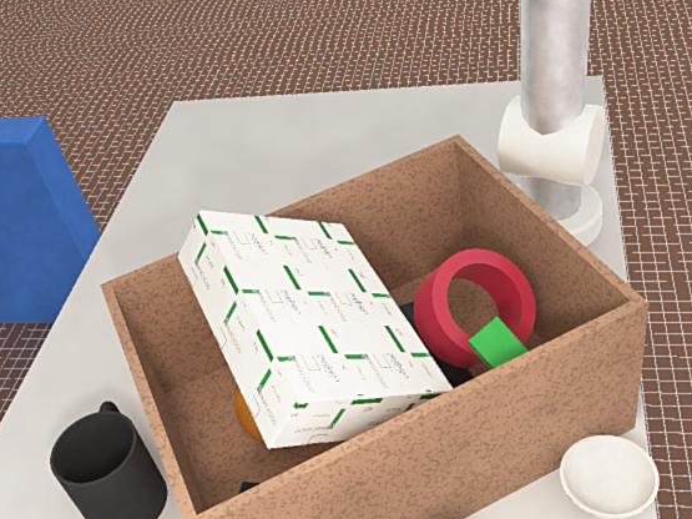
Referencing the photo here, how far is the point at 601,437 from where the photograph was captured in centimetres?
75.8

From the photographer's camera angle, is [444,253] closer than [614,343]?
No

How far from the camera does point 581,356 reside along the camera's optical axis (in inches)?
26.82

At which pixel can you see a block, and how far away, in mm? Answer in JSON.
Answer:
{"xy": [496, 344], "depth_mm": 721}

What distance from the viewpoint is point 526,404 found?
68.8 cm

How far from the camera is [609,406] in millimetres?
748

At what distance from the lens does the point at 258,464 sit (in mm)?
827

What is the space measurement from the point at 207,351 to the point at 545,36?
0.477m

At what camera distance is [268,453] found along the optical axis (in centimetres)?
83.5

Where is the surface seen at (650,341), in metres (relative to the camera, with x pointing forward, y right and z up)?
(1.629, 0.590, -0.158)

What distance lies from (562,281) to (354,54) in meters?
1.979

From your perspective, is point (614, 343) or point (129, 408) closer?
point (614, 343)

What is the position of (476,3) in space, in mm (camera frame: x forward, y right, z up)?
(2753, 431, 844)

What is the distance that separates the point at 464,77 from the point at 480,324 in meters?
1.643

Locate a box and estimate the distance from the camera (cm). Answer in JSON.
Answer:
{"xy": [306, 327], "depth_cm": 67.3}

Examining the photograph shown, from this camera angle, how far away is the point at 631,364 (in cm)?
72.3

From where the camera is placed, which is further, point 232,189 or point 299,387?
point 232,189

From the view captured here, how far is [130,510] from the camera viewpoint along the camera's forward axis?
77.2 cm

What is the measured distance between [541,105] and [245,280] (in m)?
0.386

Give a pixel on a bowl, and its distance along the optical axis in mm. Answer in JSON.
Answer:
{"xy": [609, 477], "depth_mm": 755}
